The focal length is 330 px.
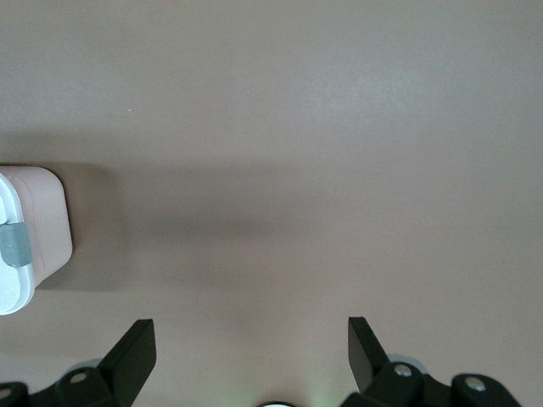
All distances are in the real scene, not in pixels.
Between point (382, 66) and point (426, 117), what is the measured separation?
10.7 cm

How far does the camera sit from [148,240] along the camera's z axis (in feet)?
2.03

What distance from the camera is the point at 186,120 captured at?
55.5 cm

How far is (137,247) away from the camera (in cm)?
62.4

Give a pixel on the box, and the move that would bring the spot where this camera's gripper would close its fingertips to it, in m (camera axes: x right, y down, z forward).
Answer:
(34,237), offset (-0.361, -0.008, 0.341)

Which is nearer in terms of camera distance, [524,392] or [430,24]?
[430,24]

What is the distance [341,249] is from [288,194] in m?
0.14

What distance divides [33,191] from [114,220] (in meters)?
0.14

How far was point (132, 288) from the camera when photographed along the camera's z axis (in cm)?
64.8

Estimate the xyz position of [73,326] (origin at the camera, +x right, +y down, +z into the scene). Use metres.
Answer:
(-0.422, 0.255, 0.684)

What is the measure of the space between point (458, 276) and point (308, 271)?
26.8 centimetres

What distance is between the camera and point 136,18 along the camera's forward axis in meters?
0.52

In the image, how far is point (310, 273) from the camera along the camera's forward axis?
0.61m

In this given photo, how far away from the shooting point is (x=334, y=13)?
49.5cm

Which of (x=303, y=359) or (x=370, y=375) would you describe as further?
(x=303, y=359)

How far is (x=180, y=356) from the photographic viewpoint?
2.233 ft

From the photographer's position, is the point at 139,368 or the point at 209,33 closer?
the point at 139,368

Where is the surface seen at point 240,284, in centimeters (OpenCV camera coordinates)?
(-6.3, 15.1, 62.4)
